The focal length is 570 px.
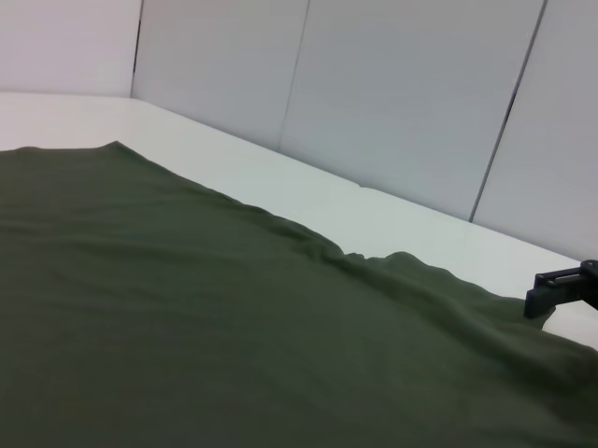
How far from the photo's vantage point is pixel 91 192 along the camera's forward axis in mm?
620

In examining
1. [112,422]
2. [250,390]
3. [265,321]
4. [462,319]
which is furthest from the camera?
[462,319]

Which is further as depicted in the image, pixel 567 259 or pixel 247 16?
pixel 247 16

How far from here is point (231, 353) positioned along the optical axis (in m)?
0.386

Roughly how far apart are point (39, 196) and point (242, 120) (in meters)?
0.568

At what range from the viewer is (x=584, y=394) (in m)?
0.430

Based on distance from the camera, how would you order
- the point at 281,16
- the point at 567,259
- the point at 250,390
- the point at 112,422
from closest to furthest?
1. the point at 112,422
2. the point at 250,390
3. the point at 567,259
4. the point at 281,16

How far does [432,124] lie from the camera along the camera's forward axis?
0.897m

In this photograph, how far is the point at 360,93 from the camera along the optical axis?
95.5 cm

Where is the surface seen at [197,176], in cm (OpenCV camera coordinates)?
(-13.0, -7.1, 78.0)

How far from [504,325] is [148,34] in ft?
3.059

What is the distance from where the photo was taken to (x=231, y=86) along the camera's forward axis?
1.090m

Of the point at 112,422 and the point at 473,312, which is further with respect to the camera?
the point at 473,312

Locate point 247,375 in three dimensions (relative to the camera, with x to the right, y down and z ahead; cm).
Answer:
(-2.9, 9.5, 36.5)

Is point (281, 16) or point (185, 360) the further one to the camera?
point (281, 16)

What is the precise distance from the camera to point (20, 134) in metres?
0.770

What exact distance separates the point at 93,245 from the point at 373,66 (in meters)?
0.599

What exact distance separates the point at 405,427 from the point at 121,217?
0.354 m

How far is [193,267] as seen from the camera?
19.76 inches

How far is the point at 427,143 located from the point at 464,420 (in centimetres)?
60.4

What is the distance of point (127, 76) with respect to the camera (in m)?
1.182

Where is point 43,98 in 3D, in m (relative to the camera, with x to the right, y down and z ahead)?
(-0.435, -0.227, 1.004)

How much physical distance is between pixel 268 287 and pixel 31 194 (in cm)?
26.9
